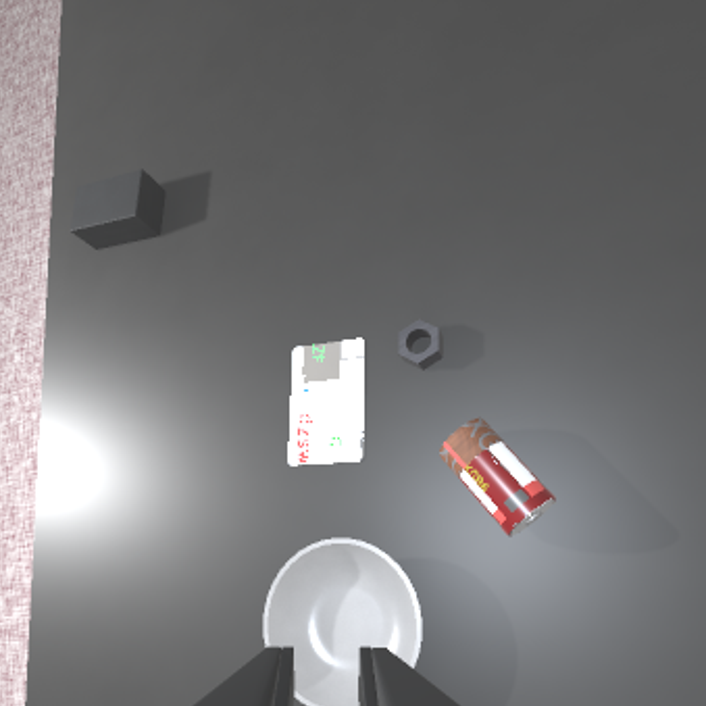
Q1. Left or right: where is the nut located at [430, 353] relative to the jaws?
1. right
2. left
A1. 1

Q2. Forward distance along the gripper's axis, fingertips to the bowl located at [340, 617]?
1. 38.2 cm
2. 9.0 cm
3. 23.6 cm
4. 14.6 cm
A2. 3

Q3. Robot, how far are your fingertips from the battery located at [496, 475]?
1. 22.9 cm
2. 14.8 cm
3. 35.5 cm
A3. 1

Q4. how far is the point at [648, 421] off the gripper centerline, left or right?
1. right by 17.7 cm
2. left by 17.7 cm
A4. 1

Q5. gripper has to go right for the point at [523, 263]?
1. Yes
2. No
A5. 1

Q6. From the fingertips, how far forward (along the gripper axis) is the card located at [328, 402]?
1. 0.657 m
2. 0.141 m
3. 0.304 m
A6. 3

